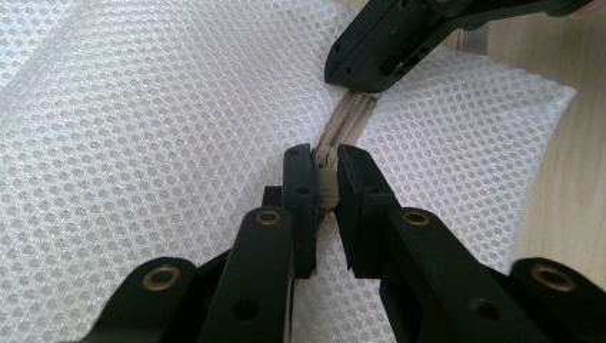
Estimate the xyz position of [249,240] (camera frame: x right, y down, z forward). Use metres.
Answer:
(-0.011, 0.014, 0.062)

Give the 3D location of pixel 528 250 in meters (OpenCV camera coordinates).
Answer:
(0.092, 0.032, 0.126)

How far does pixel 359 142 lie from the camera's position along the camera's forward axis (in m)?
0.124

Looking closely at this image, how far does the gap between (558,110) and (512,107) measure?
21mm

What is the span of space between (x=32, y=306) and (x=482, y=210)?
0.524 ft

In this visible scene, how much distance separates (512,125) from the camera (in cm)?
13.5

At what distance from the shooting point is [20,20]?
0.119 m

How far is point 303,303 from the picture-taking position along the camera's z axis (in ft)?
0.347

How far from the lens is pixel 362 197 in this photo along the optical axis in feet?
0.242

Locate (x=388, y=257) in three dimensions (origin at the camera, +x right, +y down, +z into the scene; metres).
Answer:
(0.020, 0.020, 0.073)

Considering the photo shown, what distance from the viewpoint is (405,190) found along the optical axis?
0.116 m

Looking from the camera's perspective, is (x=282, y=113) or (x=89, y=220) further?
(x=282, y=113)

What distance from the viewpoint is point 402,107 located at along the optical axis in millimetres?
132

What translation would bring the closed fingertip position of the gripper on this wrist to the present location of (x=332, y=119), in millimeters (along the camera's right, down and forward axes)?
(2, -23, 14)

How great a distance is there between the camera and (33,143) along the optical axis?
0.107 meters

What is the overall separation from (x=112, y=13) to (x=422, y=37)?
0.395 ft

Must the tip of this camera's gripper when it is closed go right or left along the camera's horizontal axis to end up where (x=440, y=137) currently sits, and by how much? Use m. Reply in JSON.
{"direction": "right", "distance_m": 0.048}

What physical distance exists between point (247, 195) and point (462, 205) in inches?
3.35

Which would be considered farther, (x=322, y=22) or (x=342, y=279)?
(x=322, y=22)

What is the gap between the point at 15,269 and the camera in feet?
0.313

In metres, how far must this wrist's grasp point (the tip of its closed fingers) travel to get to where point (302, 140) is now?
0.018

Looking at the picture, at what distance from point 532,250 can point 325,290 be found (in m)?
0.089

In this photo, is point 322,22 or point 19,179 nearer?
point 19,179

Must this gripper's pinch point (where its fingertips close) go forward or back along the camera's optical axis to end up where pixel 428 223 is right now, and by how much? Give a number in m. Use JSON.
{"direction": "back", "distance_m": 0.044}

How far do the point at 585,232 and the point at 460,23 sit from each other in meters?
0.111
